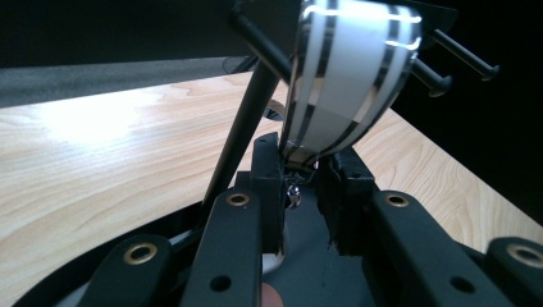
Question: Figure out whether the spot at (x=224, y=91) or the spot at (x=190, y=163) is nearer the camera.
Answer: the spot at (x=190, y=163)

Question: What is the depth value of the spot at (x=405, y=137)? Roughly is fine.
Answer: approx. 46 cm

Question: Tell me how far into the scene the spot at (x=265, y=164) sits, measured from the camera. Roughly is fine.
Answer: approx. 9 cm

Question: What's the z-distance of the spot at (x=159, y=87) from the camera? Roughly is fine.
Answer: approx. 33 cm

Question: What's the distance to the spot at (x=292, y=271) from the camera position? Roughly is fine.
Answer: approx. 23 cm

